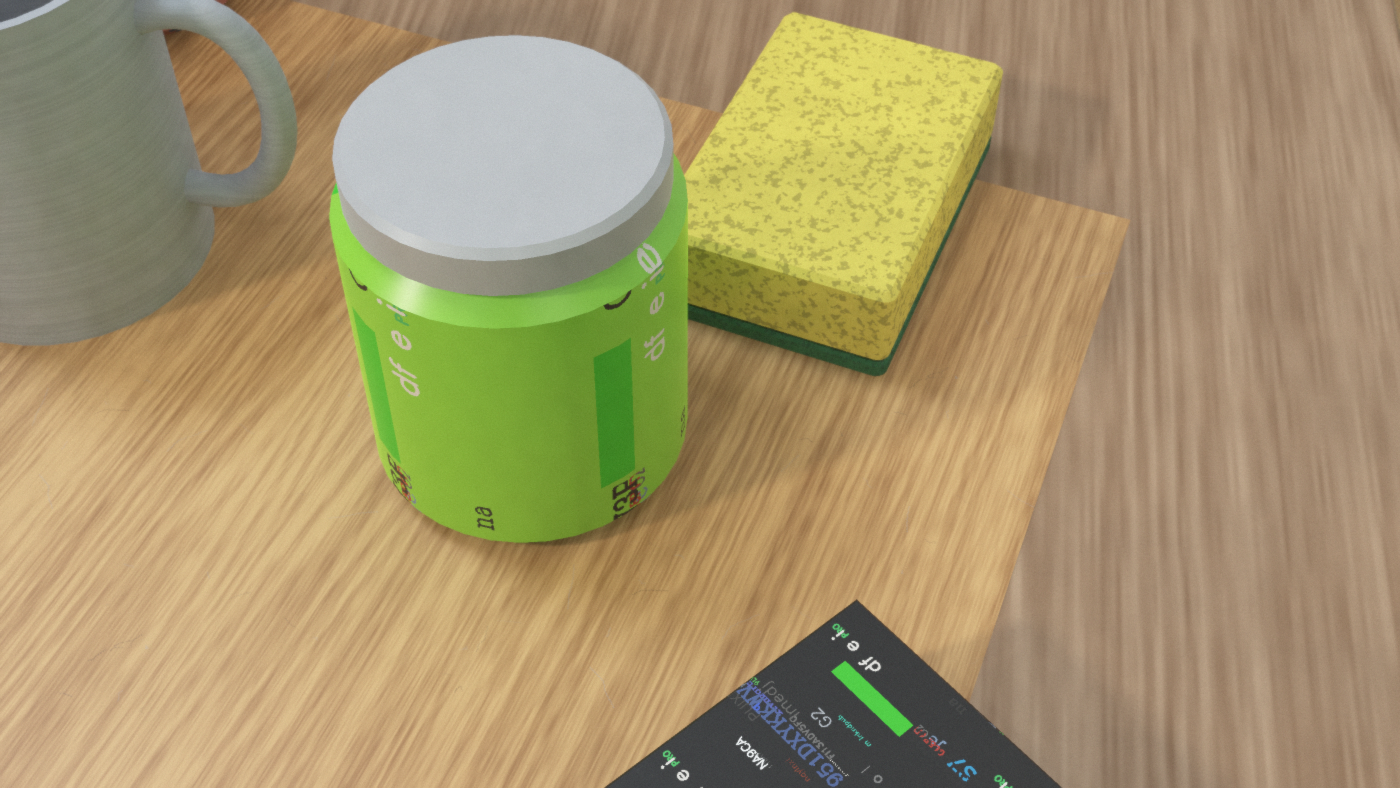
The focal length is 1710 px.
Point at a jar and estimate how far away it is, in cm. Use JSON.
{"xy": [516, 283], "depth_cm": 38.2}
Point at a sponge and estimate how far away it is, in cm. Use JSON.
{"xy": [834, 189], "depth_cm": 50.0}
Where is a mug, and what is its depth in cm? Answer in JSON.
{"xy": [114, 161], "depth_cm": 47.0}
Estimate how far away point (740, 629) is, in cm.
44.0
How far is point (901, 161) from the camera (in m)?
0.51
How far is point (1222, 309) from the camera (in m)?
0.52
